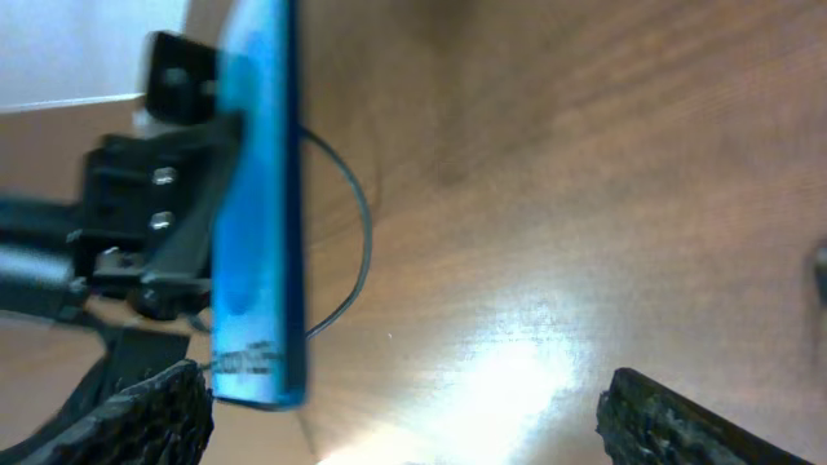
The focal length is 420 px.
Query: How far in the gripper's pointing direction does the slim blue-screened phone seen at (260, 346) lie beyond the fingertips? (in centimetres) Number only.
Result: 2.3
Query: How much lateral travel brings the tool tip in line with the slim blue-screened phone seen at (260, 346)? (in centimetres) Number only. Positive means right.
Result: -4.2
